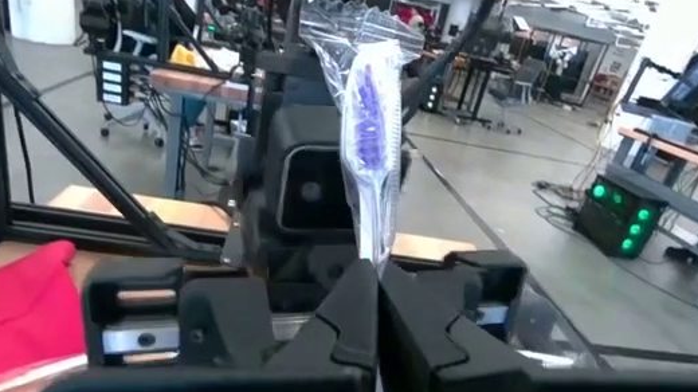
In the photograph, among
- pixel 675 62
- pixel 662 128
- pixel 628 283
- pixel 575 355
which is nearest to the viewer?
pixel 575 355

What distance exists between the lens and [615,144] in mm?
3610

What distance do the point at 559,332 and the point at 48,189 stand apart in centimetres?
236.1

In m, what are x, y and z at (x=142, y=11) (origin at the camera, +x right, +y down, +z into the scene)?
(-0.938, -0.838, 1.958)

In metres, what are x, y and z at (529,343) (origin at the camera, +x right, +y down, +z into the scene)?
(0.239, 0.195, 0.580)

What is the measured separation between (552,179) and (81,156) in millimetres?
4705

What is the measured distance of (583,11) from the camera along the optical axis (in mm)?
5234

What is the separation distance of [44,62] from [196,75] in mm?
3619

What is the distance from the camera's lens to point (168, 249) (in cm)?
59.0

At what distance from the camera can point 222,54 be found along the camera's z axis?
2.12 m

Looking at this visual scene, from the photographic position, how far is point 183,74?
1.73 m

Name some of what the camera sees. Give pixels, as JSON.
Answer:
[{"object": "clear wrapper", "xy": [369, 126]}]

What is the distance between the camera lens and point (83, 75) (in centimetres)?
433.8

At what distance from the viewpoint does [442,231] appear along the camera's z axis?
293.7 centimetres

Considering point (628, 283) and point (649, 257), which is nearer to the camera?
point (628, 283)

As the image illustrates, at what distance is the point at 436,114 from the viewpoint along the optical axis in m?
6.12

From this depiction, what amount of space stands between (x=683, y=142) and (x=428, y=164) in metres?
1.95

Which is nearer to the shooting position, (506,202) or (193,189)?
(193,189)
